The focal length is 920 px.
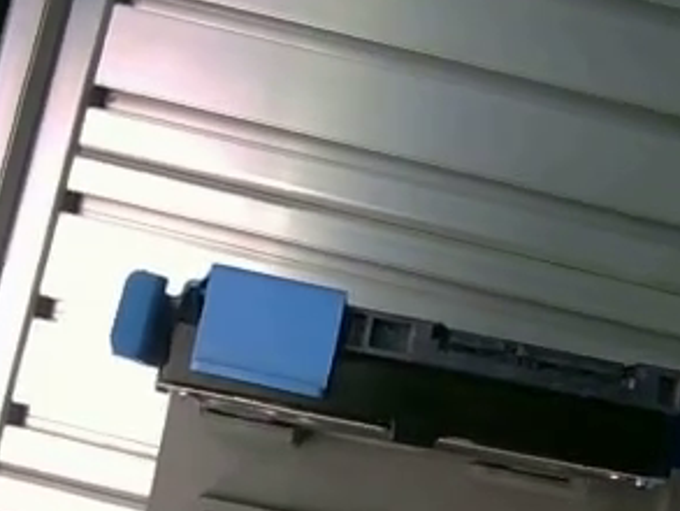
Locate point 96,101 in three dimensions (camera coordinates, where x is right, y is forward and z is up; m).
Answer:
(-0.090, 0.351, 0.056)

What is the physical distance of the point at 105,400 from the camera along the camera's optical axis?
0.329 m

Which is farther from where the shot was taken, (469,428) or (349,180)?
(349,180)

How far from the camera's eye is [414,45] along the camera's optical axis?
350 millimetres

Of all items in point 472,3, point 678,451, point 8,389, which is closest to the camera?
point 678,451

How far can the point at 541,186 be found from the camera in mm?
340

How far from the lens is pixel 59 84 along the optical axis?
0.348m

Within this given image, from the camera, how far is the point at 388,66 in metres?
0.349

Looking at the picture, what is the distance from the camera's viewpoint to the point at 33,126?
0.354 meters

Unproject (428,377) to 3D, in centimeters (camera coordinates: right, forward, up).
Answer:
(1.7, 17.5, -2.3)

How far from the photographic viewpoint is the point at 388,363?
0.175m

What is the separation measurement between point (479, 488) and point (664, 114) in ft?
0.504

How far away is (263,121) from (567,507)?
0.580 feet

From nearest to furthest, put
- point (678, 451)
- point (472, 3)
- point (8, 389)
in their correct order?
point (678, 451) < point (8, 389) < point (472, 3)

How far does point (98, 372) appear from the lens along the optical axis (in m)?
0.331

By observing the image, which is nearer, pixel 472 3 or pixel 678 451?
pixel 678 451

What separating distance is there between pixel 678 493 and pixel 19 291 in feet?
0.792

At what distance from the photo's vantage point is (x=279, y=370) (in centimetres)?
17.0

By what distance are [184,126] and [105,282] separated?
6.4 cm

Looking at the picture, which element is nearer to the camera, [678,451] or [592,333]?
[678,451]

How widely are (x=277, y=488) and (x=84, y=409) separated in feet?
0.249

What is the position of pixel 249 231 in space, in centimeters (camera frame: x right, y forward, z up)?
(-3.3, 33.9, 0.8)

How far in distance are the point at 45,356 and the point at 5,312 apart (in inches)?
0.83
